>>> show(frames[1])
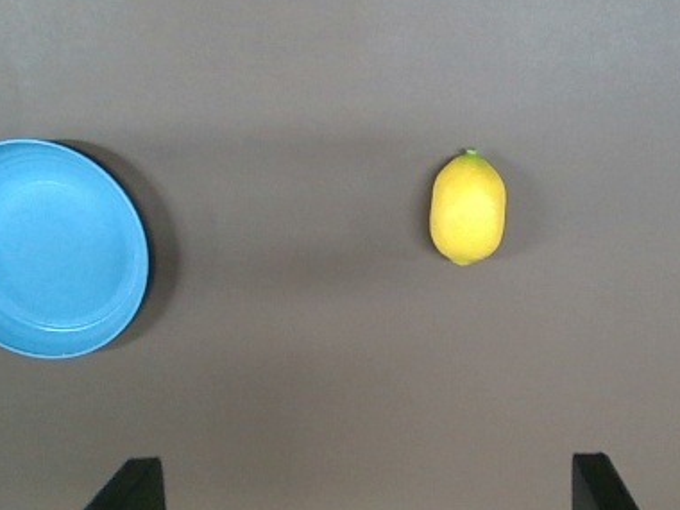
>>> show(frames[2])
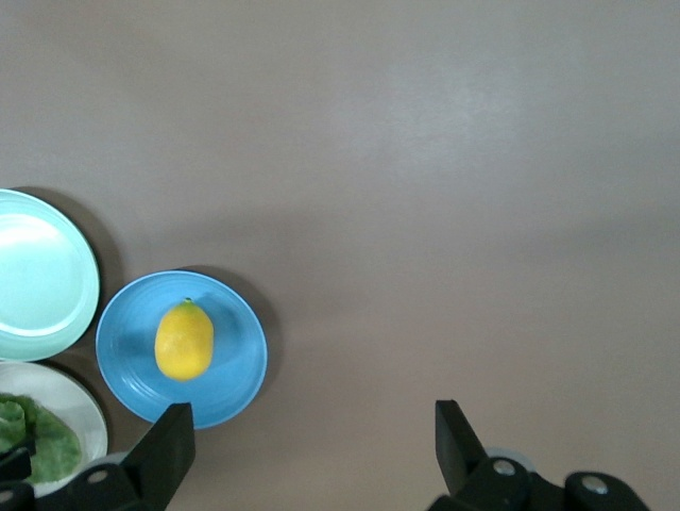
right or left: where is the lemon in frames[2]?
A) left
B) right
A
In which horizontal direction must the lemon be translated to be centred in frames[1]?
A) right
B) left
B
